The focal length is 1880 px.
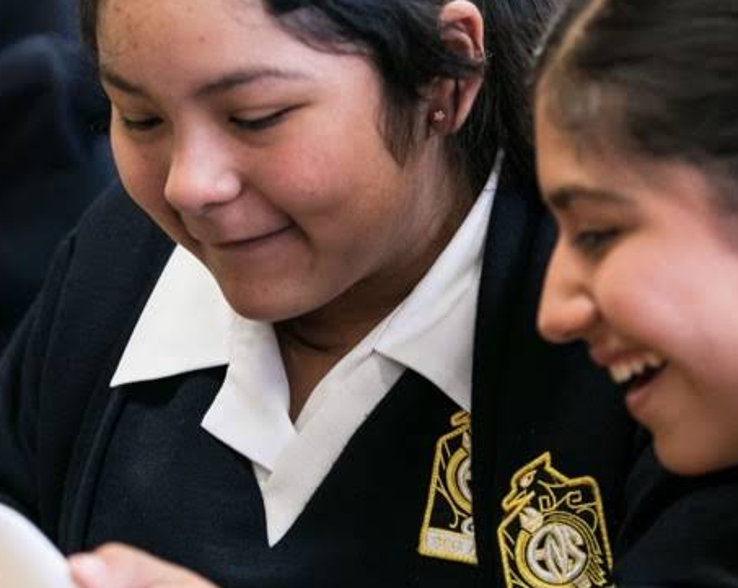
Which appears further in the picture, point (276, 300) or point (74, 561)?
point (276, 300)

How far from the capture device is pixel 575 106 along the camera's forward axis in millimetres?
1023

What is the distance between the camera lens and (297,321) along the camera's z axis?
1418mm

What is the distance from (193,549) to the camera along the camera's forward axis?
1310mm

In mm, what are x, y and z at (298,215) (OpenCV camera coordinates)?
(-47, -53, 1268)

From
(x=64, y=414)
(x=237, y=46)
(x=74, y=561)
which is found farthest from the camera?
(x=64, y=414)

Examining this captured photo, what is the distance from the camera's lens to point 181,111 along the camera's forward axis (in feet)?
4.04

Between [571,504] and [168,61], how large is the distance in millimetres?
386

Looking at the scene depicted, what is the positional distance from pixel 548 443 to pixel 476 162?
25cm

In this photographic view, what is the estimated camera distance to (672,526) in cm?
111

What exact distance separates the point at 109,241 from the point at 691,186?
0.66 metres

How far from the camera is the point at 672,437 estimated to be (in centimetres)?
105

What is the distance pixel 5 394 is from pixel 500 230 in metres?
0.44

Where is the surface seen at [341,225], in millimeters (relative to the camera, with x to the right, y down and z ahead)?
(-19, -47, 1278)

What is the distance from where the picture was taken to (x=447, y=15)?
1.30 m

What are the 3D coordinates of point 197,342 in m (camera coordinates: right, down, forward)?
(-0.13, 0.04, 1.42)

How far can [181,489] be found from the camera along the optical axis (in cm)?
134

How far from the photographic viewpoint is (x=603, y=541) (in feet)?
3.90

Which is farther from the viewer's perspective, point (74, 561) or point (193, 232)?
point (193, 232)

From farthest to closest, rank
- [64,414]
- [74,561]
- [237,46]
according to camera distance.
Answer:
[64,414] > [237,46] > [74,561]

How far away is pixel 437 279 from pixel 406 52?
17cm

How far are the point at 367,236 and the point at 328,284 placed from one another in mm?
47
